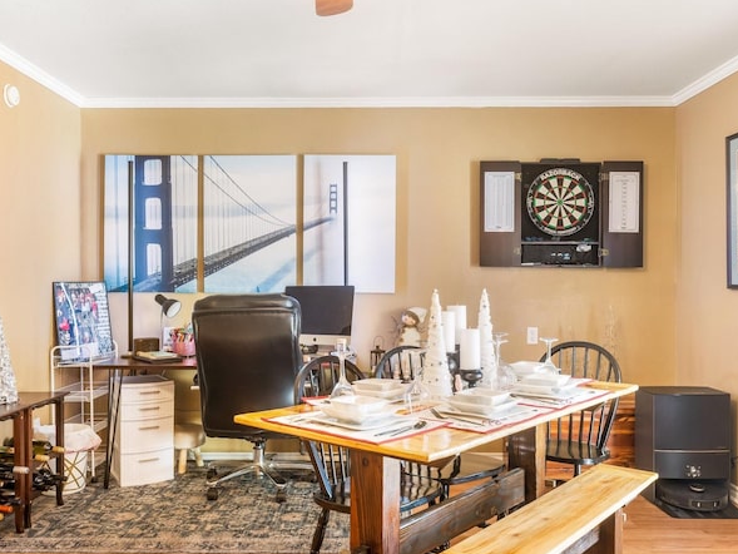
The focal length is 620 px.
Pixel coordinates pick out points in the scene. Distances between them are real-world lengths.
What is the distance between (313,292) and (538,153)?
6.18 ft

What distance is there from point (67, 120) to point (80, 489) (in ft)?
8.01

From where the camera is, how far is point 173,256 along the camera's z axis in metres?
4.40

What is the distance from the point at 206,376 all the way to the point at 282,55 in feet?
6.17

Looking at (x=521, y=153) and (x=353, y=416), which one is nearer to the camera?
(x=353, y=416)

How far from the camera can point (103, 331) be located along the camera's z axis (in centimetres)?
427

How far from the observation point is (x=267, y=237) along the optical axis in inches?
173

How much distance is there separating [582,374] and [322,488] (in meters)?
2.49

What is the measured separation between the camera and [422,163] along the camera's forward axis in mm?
4426

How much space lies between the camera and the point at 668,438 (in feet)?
11.7

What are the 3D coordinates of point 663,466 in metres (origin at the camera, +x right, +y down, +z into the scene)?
(1.69, 1.09, 3.56)

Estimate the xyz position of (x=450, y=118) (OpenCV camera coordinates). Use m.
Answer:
(0.58, -1.14, 4.42)

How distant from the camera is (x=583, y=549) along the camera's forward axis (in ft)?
7.27

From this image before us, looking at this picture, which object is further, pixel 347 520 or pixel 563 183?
pixel 563 183

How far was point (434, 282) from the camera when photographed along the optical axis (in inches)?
174

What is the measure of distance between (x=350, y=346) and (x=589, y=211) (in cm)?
195

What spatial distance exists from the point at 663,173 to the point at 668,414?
69.5 inches

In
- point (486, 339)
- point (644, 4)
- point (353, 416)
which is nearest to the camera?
point (353, 416)

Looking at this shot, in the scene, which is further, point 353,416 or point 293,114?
point 293,114

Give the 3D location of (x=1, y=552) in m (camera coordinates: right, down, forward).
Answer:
(-1.70, 1.27, 2.83)

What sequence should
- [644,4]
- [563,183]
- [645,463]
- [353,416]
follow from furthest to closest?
[563,183], [645,463], [644,4], [353,416]

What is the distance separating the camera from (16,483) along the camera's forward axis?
9.79 feet

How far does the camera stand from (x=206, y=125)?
4435 mm
